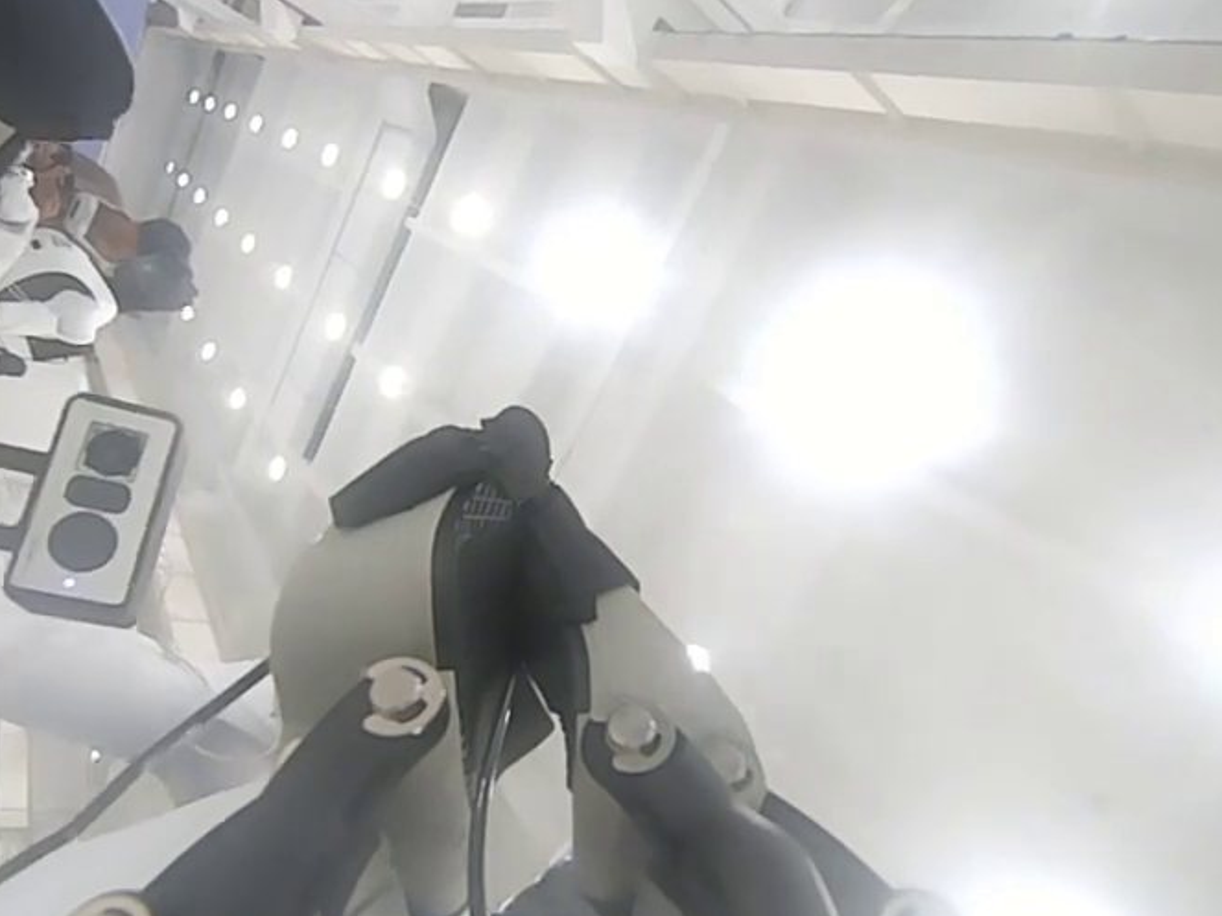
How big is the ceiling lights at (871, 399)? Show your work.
True size ≈ 113.7 cm
Edges: (830, 278), (898, 479)
Size in pixels = √((898 − 830)² + (479 − 278)²) = 212 px
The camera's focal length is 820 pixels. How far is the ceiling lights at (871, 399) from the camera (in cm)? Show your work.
Depth = focal length × true size ÷ size in pixels = 820 × 113.7 ÷ 212 = 439.8 cm
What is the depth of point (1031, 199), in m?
3.827
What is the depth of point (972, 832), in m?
3.543
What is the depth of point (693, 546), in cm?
456.4
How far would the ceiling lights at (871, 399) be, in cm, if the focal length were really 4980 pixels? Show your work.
Depth = focal length × true size ÷ size in pixels = 4980 × 113.7 ÷ 212 = 2670.9 cm
